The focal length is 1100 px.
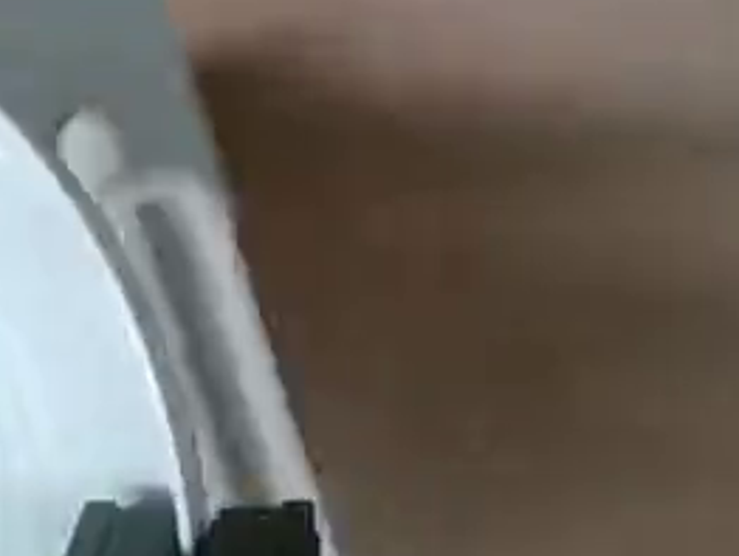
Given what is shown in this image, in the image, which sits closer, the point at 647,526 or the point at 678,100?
the point at 678,100

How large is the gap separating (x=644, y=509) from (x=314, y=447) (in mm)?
172

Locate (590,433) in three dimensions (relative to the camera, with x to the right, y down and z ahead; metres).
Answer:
(0.108, 0.076, 0.556)

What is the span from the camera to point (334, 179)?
0.553 metres

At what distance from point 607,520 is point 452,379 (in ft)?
0.341

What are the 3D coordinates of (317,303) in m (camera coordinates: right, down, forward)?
(-0.028, 0.013, 0.576)

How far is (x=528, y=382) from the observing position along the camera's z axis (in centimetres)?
55.7

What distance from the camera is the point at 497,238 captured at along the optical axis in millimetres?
540

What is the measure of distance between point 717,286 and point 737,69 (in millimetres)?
100

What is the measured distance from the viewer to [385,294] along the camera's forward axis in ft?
1.851

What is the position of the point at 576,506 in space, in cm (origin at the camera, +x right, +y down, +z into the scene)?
(10.3, 11.5, 57.0)

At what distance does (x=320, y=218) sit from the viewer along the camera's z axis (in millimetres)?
562

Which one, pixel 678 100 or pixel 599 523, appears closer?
pixel 678 100

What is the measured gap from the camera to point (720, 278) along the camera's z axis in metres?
0.517

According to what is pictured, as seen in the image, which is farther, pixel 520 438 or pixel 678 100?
pixel 520 438

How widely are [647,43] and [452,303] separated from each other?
15.6 centimetres

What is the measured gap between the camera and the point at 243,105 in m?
0.555

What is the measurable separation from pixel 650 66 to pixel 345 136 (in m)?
0.148

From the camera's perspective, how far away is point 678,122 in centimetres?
50.1

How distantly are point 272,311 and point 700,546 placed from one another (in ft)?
0.797

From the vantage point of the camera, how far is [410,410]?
579mm
